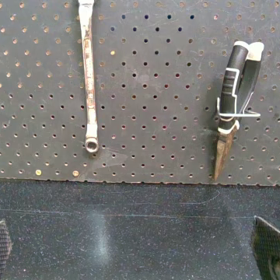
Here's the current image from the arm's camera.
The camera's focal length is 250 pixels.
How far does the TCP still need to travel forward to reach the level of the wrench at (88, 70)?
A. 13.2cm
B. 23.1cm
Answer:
B. 23.1cm
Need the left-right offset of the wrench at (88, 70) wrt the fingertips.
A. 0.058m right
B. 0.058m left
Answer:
B. 0.058m left
